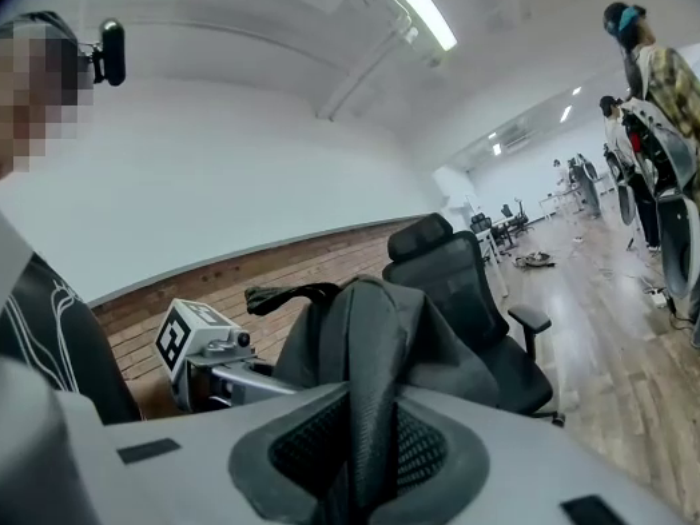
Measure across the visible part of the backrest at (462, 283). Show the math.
Real size ~ 68.3 cm
Edges: (398, 232), (503, 317)
Apparent size = sqrt((503 - 398)**2 + (317 - 232)**2) = 135 px
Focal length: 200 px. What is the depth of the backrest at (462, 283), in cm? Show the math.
Depth = focal length * real size / apparent size = 200 * 68.3 / 135 = 101.2 cm
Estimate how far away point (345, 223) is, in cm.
154.8
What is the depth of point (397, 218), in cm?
209.9
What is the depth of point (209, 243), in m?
0.860
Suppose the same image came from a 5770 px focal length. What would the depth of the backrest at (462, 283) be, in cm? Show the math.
Depth = focal length * real size / apparent size = 5770 * 68.3 / 135 = 2919.2 cm
